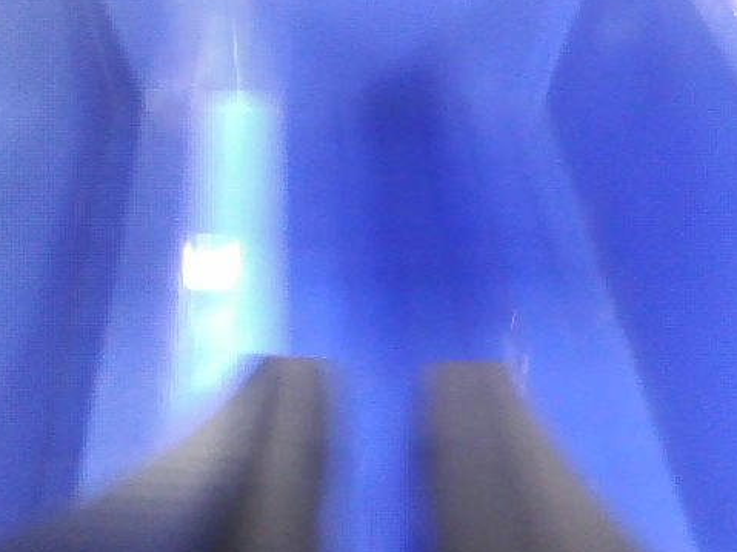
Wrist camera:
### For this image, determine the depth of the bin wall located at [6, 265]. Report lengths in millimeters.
about 318 millimeters

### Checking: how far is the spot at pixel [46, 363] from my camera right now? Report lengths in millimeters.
about 363 millimeters

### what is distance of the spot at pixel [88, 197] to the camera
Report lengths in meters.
about 0.426 meters

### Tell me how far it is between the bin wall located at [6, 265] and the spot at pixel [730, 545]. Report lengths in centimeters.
about 33.1 centimeters

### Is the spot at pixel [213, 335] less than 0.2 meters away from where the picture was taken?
no

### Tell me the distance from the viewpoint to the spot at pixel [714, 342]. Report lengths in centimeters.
about 34.7 centimeters

